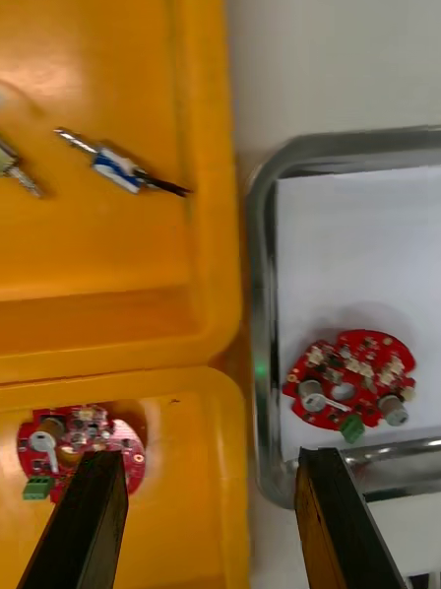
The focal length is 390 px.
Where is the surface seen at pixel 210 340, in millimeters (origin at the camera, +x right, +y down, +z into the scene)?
(-5, 22, 191)

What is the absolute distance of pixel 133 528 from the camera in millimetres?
310

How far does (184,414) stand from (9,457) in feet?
0.421

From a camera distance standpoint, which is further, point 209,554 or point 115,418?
point 209,554

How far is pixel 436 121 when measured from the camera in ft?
0.765

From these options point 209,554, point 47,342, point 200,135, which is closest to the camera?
point 200,135

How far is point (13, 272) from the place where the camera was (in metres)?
0.233

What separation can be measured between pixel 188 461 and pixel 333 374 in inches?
4.96

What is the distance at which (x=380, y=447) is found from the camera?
310 millimetres

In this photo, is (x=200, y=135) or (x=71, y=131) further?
(x=71, y=131)

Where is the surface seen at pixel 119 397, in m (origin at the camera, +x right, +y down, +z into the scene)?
(-0.051, 0.052, 0.196)

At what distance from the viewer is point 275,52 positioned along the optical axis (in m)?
0.210

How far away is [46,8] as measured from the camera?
0.622ft

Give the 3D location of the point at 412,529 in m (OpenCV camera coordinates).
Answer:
(0.172, 0.209, 0.353)

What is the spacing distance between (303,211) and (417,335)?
5.04 inches

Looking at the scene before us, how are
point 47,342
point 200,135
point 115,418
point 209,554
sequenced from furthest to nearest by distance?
point 209,554, point 115,418, point 47,342, point 200,135

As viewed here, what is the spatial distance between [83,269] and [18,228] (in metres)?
0.044

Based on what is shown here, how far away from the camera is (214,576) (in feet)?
1.112

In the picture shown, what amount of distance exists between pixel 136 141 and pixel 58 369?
131 millimetres

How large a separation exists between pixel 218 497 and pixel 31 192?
212mm

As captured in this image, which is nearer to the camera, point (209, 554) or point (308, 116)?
point (308, 116)

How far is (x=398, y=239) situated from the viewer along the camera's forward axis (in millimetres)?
254

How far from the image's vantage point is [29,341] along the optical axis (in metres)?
0.194
